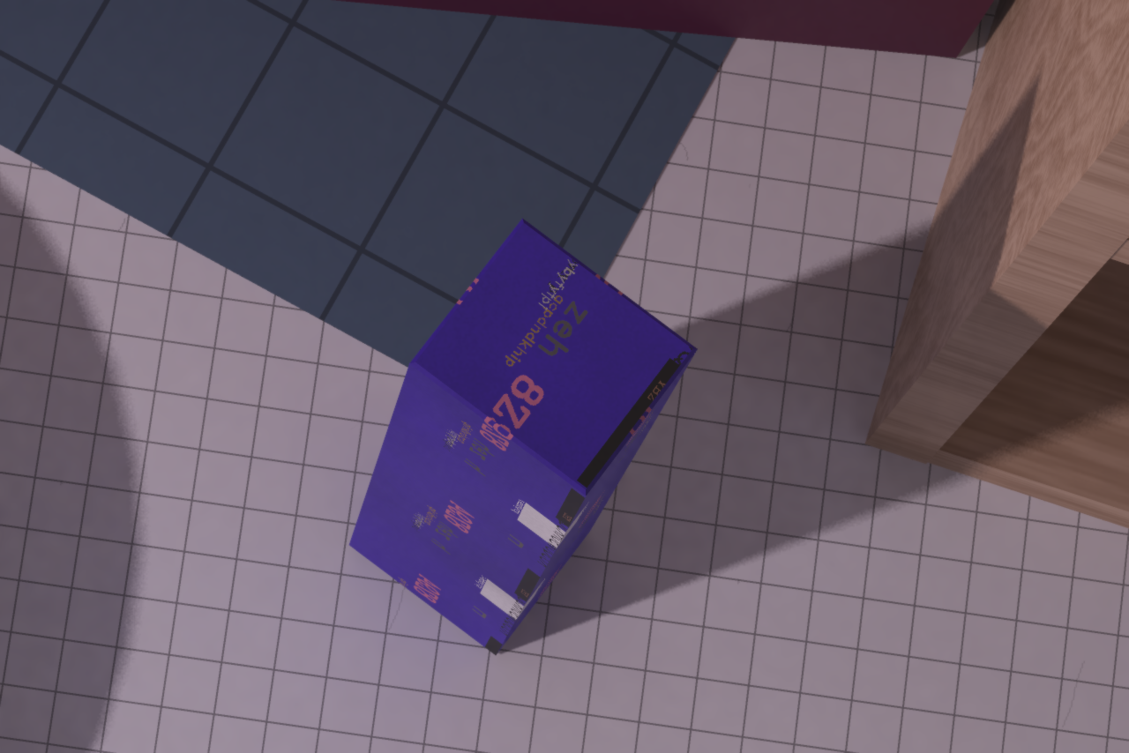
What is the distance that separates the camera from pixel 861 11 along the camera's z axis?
3.750 feet

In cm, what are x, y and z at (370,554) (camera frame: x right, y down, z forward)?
(-4.5, 4.1, 112.6)

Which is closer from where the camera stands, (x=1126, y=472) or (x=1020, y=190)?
(x=1020, y=190)

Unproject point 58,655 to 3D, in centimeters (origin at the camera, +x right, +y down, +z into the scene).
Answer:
(-11.7, 6.4, 112.1)

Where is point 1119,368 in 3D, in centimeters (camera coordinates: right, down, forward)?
(13.1, -0.2, 114.6)

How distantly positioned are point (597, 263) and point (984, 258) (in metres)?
0.151

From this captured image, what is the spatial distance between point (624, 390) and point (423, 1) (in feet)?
0.770

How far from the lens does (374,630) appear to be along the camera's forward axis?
1130mm

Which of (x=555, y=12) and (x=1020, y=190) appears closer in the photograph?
(x=1020, y=190)

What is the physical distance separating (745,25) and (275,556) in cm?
17.0

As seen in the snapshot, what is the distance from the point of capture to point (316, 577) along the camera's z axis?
113.1 centimetres

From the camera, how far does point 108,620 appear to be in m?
1.124

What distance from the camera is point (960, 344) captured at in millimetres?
1044

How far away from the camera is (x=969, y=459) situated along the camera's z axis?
3.733 feet

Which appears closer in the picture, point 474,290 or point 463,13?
point 474,290

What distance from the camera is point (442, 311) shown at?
1148mm

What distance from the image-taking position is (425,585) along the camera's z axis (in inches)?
43.90

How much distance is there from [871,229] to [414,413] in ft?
0.717

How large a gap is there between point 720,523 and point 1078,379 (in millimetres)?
91

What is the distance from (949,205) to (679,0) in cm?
8.0

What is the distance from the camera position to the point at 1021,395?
114.2cm
